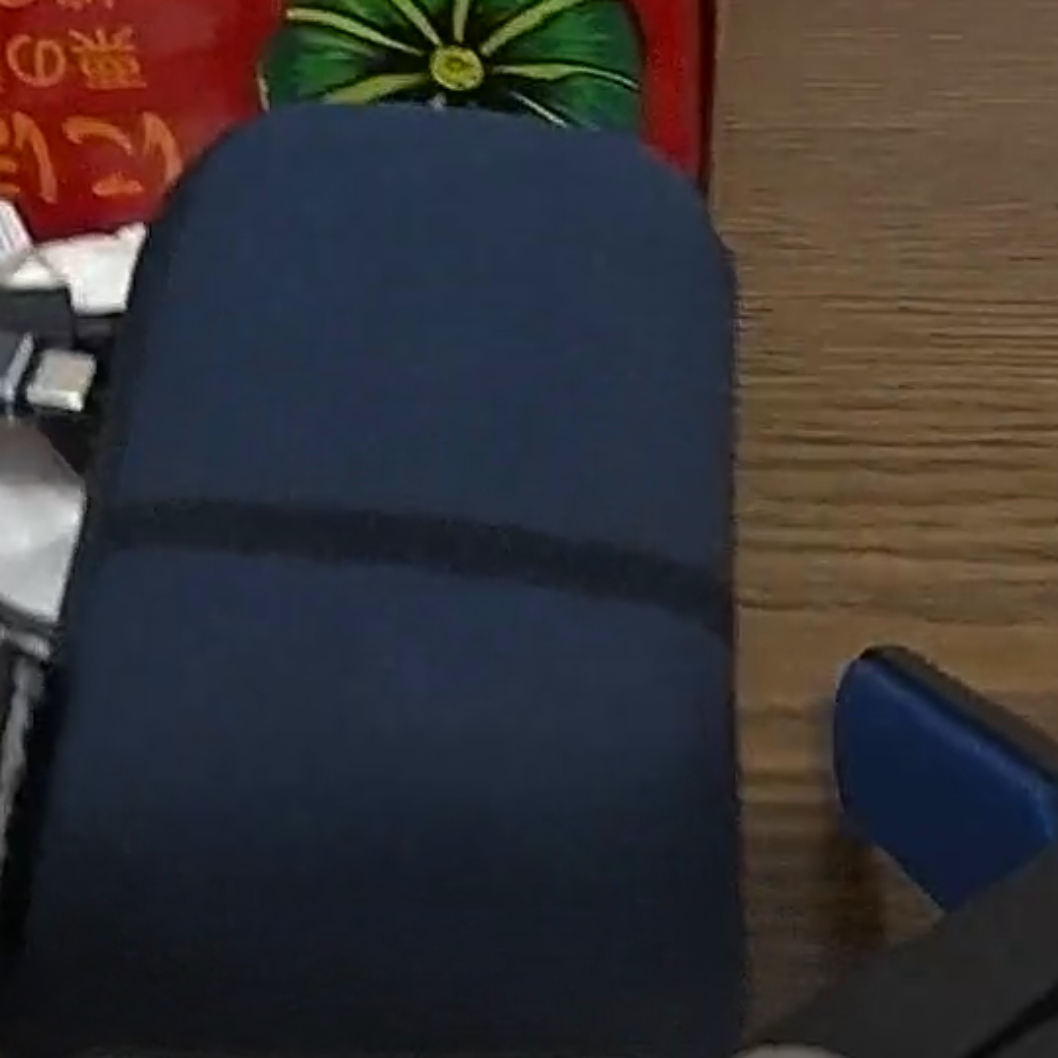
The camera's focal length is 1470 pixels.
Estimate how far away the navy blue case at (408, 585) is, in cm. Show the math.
Actual size ≈ 6.7 cm
Opposite edges: (68, 583), (733, 587)
Size in pixels = √((733 − 68)² + (587 − 583)²) = 665 px
Depth = focal length × actual size ÷ size in pixels = 1470 × 6.7 ÷ 665 = 14.8 cm
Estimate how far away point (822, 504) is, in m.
0.192
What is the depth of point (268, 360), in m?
0.157
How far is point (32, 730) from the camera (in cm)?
13.1
